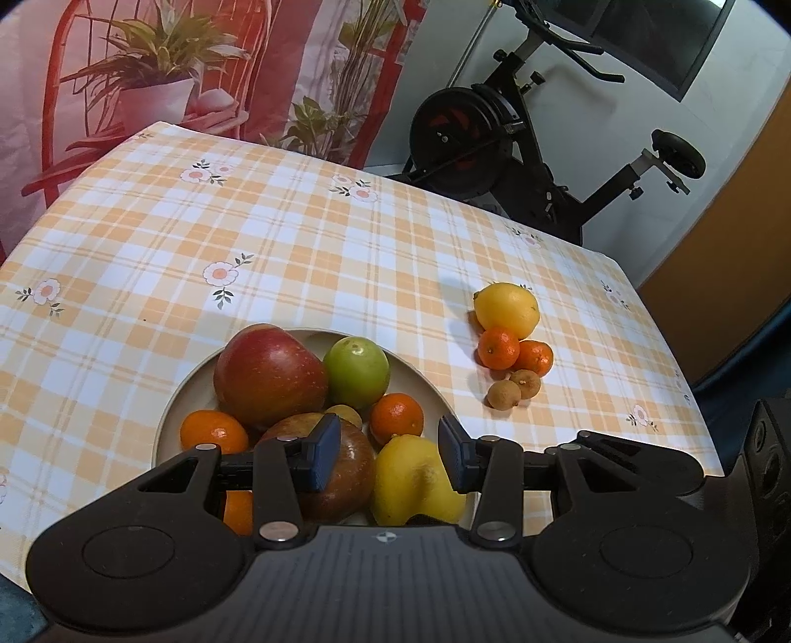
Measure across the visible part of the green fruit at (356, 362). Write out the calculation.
Real span ≈ 4.5 cm
Edges: (352, 337), (364, 408)
Span in pixels = √((364 − 352)² + (408 − 337)²) = 72 px
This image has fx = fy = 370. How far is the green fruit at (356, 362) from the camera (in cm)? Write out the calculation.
Distance from the camera = focal length × real span ÷ span in pixels = 370 × 4.5 ÷ 72 = 23.1 cm
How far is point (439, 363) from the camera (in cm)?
31.4
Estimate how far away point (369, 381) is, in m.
0.227
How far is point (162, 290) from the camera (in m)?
0.261
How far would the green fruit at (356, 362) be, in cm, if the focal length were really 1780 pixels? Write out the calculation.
Distance from the camera = focal length × real span ÷ span in pixels = 1780 × 4.5 ÷ 72 = 111.2 cm
